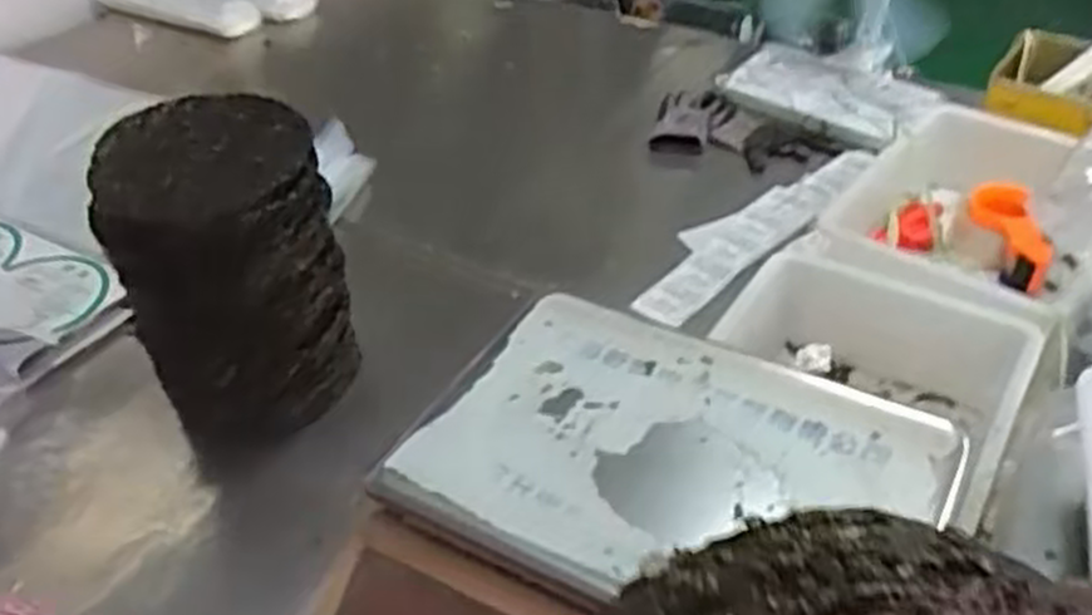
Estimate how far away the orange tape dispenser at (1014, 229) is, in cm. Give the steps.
Opposite edges: (981, 183), (1039, 292)
Physical size: about 14.9 cm
Size in the image = sqrt((1039 - 981)^2 + (292 - 183)^2) = 123 px
Focal length: about 1010 px
Depth = focal length * physical size / size in the image = 1010 * 14.9 / 123 = 122.3 cm
